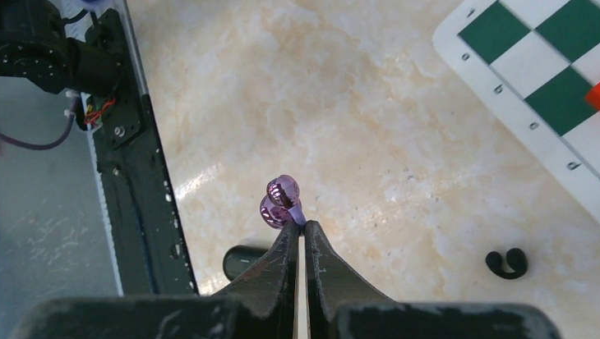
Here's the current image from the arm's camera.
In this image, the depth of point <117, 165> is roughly 48.0 centimetres.
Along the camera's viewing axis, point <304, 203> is 34.2 centimetres out.
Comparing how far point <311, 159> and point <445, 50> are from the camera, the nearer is point <445, 50>.
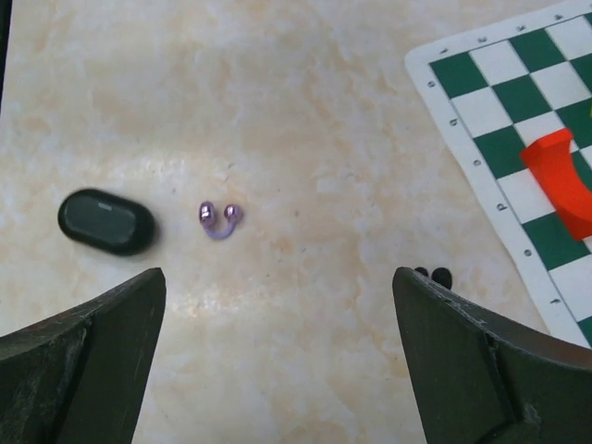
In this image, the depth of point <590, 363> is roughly 7.0 centimetres.
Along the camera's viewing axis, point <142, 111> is 31.2 centimetres out.
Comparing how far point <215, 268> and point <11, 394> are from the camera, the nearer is point <11, 394>.
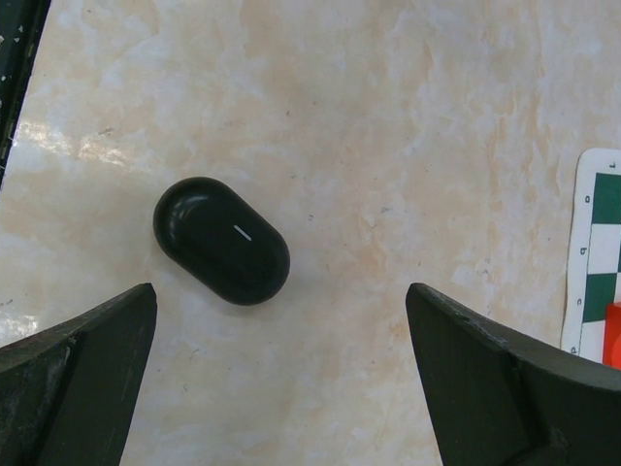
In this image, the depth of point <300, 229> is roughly 21.6 centimetres.
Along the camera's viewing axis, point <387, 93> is 23.1 centimetres out.
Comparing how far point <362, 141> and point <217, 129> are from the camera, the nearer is point <217, 129>.
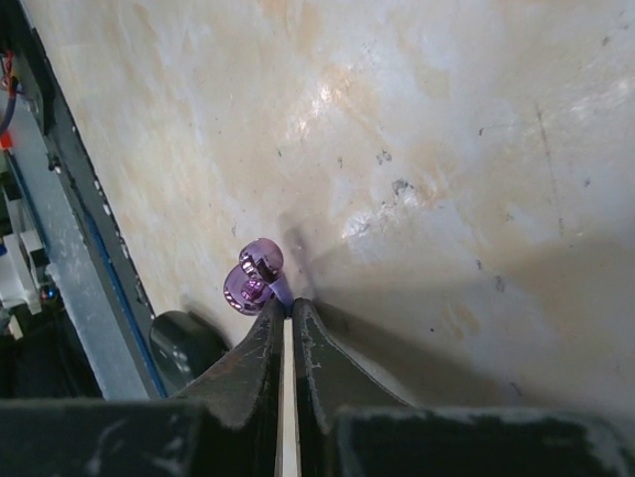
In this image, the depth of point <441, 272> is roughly 10.0 centimetres.
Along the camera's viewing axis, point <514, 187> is 8.0 centimetres out.
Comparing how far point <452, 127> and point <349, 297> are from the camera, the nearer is point <452, 127>.
